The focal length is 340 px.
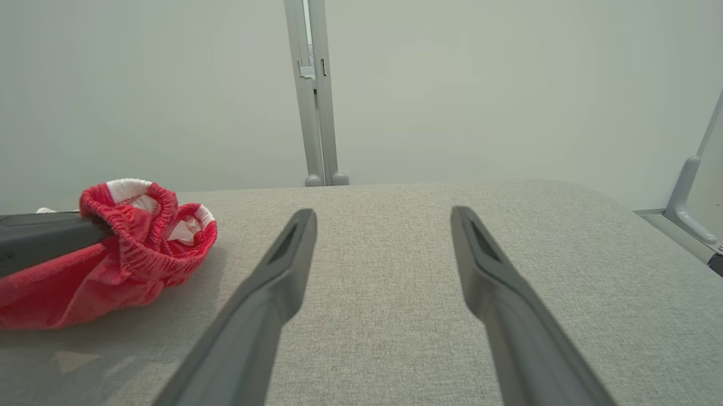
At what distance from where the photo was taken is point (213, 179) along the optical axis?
30.86 inches

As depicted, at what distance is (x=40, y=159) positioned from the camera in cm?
73.9

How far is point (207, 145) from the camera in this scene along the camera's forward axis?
744 millimetres

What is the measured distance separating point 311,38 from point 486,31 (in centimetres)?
34.9

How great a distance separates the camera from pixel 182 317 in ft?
0.846

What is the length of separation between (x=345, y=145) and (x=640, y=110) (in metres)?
0.677

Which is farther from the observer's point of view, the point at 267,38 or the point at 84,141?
the point at 84,141

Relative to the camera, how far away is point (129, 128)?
71.8 cm

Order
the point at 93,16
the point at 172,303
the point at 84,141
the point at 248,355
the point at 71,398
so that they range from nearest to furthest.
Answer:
the point at 248,355 < the point at 71,398 < the point at 172,303 < the point at 93,16 < the point at 84,141

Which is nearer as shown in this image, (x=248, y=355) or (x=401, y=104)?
(x=248, y=355)

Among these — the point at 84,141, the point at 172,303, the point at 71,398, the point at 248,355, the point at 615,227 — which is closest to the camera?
the point at 248,355

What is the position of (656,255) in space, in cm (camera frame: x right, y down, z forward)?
(28.2, 5.1, 31.2)

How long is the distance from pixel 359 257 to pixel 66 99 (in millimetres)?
752

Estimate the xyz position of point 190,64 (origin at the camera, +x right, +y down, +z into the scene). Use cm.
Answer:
(-33.7, -27.3, 66.3)

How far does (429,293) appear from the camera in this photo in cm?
27.2

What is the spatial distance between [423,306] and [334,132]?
554 millimetres

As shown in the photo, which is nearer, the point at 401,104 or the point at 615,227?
the point at 615,227

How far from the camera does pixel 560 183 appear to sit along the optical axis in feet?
1.515

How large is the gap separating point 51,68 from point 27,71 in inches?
2.02

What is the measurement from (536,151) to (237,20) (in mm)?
700

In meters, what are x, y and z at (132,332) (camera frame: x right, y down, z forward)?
(-0.165, 0.093, 0.248)

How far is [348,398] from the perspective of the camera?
206 millimetres

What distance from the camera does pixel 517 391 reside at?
0.207 ft
